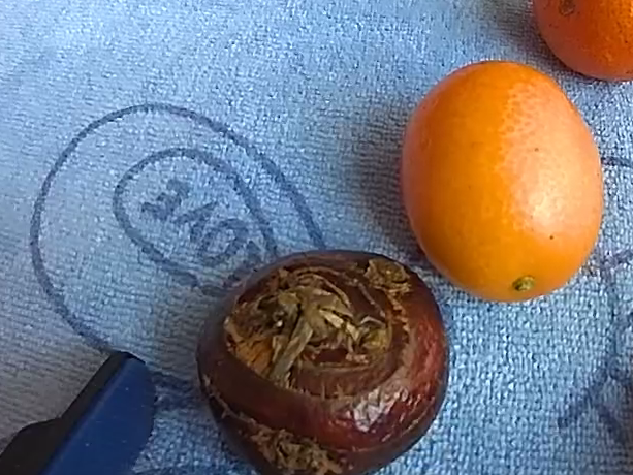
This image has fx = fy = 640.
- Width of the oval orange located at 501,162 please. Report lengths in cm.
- 3.5 centimeters
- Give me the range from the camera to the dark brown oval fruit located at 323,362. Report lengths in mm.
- 90 millimeters
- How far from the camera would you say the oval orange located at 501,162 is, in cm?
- 10.2 centimeters
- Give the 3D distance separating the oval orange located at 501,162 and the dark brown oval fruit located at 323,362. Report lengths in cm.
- 4.2 centimeters
